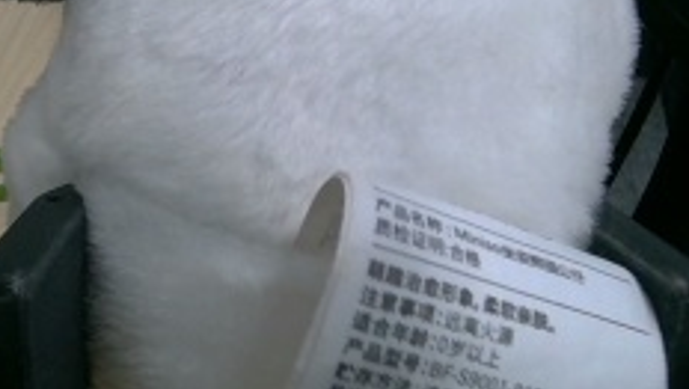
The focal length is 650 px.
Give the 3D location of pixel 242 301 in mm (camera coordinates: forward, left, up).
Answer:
(77, 13, -13)

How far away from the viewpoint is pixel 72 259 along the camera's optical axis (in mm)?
77

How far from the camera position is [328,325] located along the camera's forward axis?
0.206 ft

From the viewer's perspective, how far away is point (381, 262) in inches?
2.54

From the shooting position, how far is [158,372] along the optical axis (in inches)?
3.18

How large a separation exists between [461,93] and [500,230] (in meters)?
0.020

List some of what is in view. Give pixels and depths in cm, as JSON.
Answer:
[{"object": "printed care label", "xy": [470, 369], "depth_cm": 6.6}]

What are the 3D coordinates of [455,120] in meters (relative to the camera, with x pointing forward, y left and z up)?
(0.084, -0.014, 0.009)

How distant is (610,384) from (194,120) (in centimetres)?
5.4

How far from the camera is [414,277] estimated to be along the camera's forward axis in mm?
65

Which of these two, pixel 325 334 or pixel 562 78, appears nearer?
pixel 325 334

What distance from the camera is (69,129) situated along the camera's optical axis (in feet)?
0.274

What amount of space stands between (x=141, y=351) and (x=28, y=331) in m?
0.020

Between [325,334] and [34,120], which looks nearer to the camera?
[325,334]

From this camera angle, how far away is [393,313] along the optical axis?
0.211 feet

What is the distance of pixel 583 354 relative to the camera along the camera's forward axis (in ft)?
0.227

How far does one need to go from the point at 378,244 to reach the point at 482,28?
0.037 m
